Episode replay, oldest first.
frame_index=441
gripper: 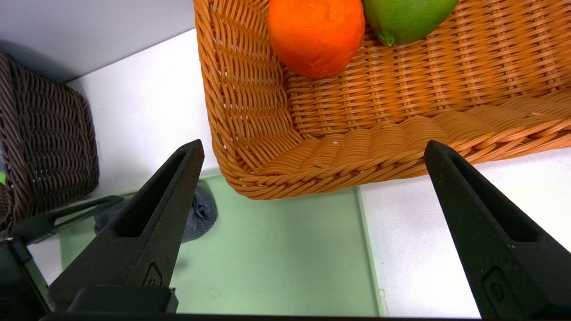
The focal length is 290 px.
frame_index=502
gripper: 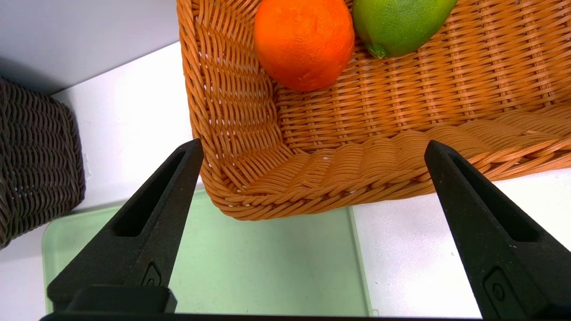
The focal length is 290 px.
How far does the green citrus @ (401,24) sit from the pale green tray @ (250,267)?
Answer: 235 mm
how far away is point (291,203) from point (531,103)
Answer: 181 mm
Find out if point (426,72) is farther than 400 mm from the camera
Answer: no
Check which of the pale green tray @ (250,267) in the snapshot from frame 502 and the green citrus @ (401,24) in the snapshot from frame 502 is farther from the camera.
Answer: the pale green tray
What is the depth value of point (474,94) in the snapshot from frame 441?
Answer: 217 mm
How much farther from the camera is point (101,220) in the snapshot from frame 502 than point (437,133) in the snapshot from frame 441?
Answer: 159 mm
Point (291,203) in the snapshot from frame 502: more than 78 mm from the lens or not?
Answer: yes
